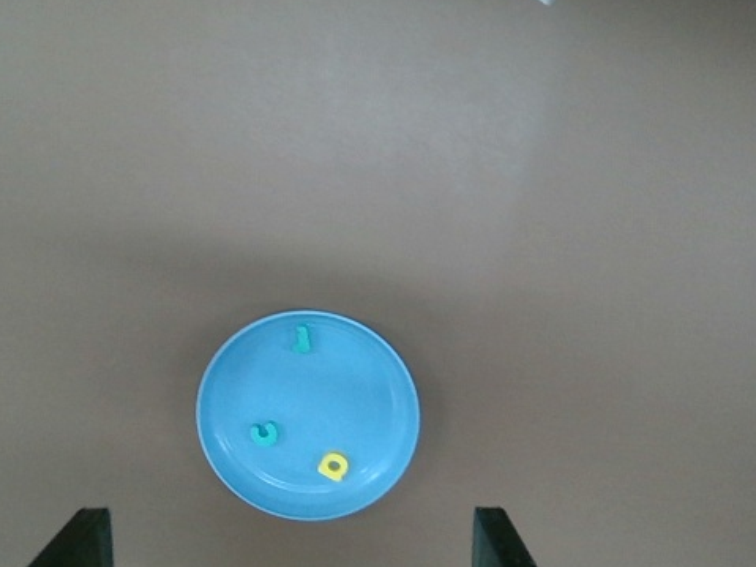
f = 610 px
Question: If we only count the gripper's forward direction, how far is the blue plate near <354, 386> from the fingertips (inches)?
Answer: 15.4 in

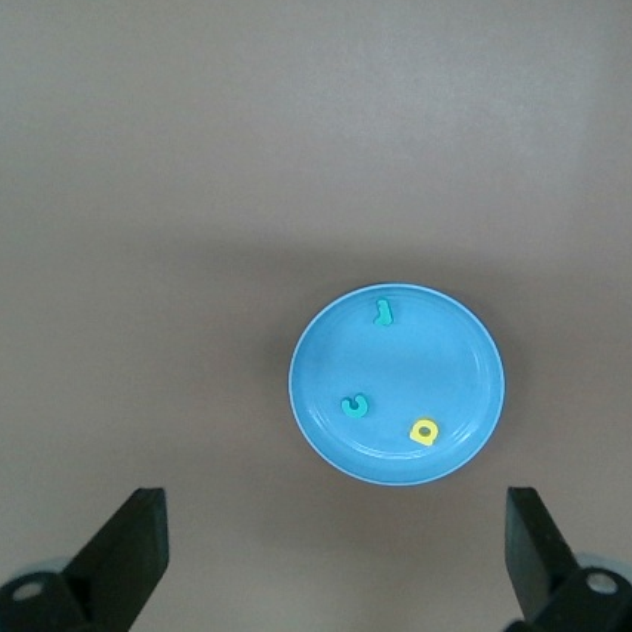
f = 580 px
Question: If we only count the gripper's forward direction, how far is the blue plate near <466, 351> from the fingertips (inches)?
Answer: 14.7 in

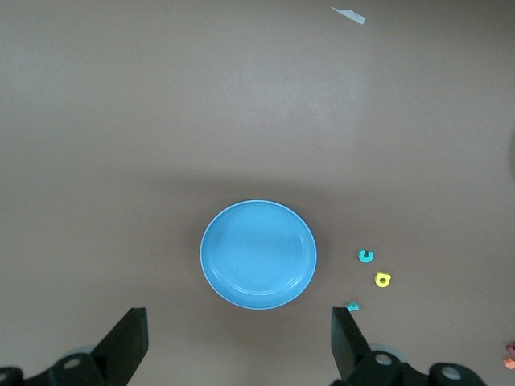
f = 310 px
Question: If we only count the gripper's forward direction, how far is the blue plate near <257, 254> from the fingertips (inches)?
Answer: 15.0 in

